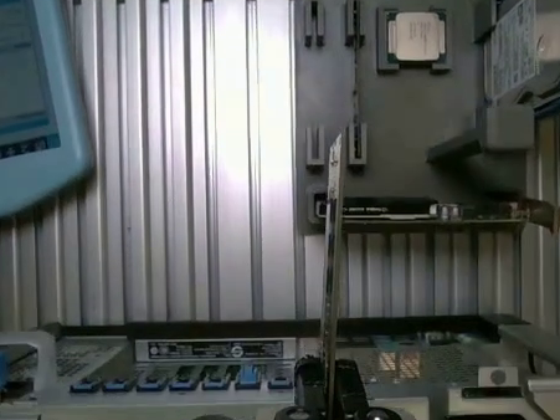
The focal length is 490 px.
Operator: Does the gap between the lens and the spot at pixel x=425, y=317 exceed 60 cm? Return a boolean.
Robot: false
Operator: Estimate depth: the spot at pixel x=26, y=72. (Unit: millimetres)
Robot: about 414 mm
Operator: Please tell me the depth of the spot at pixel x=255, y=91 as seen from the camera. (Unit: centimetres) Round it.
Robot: about 45 cm
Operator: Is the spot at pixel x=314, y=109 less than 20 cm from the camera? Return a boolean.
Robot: false
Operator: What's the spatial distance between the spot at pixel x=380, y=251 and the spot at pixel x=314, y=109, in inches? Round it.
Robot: about 6 in
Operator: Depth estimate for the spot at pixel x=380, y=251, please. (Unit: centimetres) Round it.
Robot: about 44 cm
